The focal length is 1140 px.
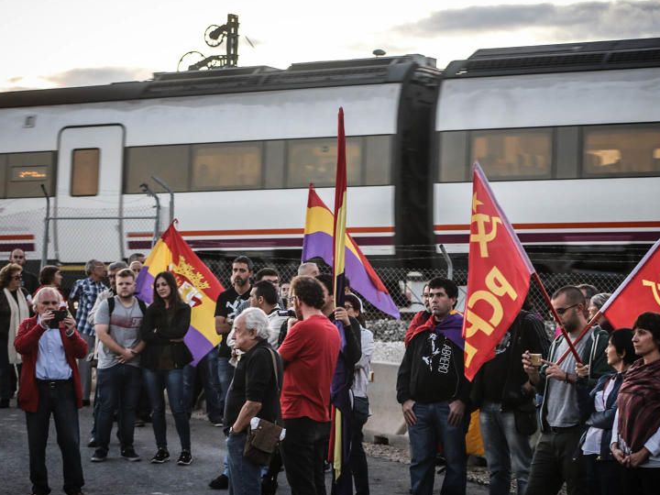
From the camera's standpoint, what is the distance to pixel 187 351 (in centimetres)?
1065

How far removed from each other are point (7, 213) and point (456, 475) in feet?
46.2

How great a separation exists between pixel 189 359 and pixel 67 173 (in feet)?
33.4

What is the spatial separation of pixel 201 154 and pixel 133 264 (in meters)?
5.58

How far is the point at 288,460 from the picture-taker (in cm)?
728

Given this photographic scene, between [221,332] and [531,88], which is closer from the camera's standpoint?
[221,332]

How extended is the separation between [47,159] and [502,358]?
13.6 m

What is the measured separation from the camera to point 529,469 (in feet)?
26.7

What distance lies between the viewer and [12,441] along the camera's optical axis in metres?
11.4

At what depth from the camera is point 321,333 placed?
724 centimetres

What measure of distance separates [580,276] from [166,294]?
8.13 meters

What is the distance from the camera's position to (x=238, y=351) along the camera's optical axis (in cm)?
729

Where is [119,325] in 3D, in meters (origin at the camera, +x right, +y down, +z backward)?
(-1.93, 0.72, -10.47)

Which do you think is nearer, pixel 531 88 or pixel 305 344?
pixel 305 344

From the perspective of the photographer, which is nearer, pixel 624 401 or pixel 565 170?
pixel 624 401

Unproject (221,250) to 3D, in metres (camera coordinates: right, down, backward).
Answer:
(-1.79, 0.05, -18.76)

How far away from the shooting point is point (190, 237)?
18913mm

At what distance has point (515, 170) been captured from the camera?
676 inches

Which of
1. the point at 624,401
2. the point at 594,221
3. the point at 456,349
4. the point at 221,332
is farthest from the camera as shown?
the point at 594,221

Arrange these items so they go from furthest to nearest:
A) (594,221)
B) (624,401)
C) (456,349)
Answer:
(594,221) → (456,349) → (624,401)

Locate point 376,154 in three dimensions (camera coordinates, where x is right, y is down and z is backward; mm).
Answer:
(728, -1463, -17857)

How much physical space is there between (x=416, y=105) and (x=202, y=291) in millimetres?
7286

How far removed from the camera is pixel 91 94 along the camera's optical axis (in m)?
20.0
